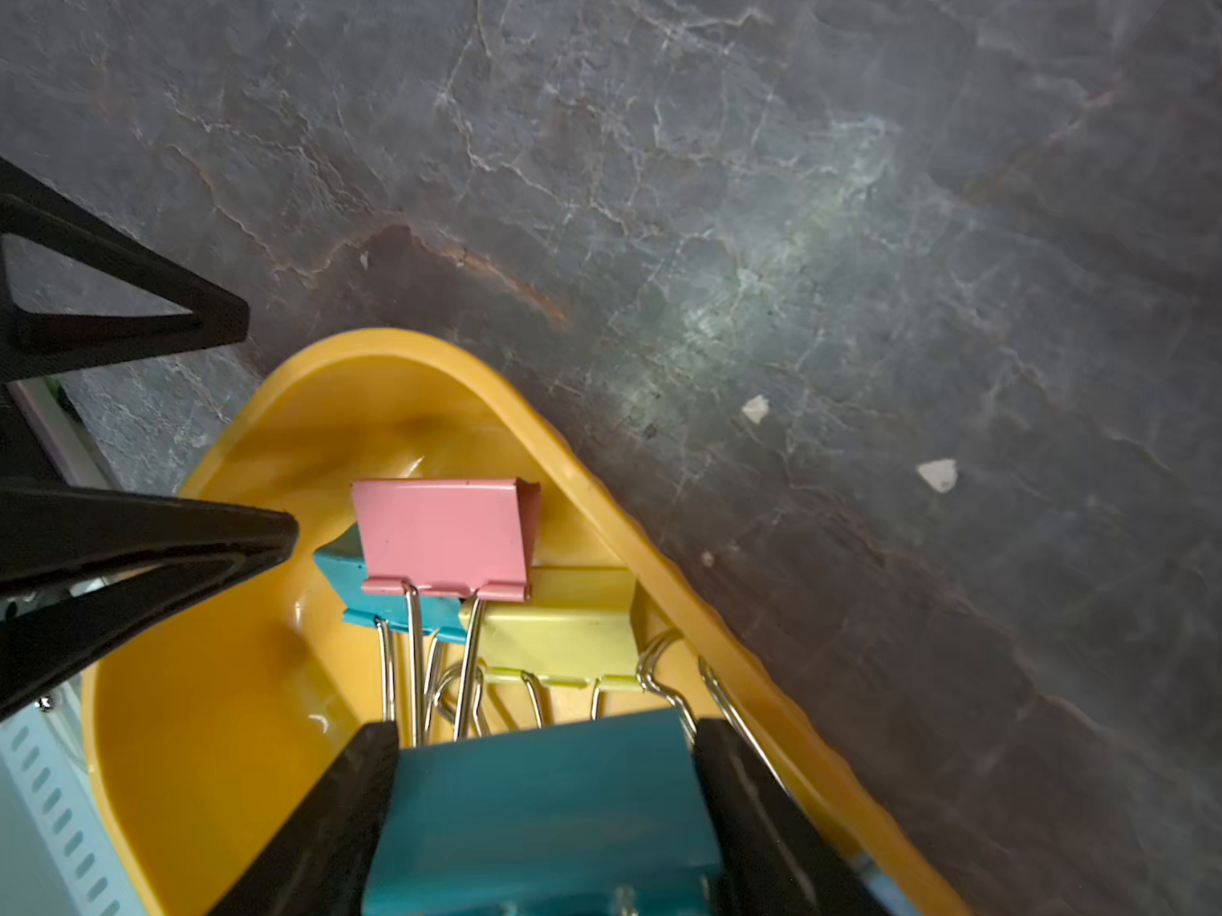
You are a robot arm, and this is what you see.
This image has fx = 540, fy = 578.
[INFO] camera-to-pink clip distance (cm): 15.5
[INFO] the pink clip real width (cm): 3.2
